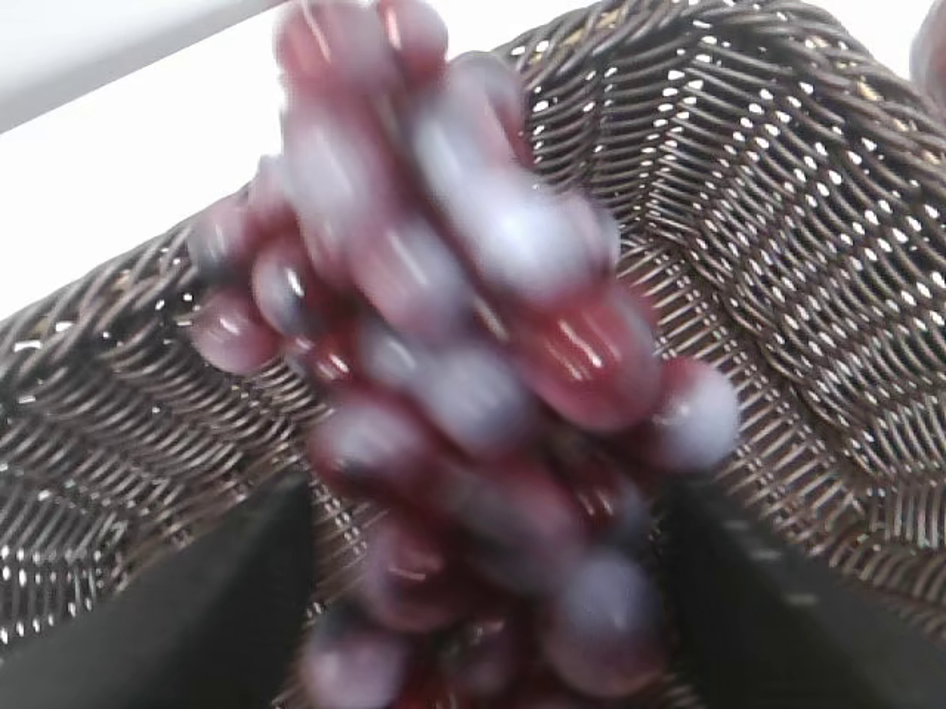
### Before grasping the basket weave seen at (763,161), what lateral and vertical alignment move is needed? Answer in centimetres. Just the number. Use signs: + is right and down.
(8.5, -4.4)

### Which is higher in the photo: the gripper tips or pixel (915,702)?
the gripper tips

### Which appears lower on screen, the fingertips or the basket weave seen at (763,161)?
the fingertips

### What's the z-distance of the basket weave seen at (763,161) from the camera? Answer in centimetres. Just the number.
22.3

